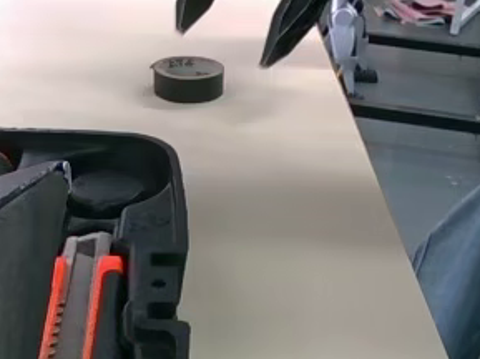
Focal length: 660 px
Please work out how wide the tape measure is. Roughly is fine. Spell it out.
forty-five millimetres

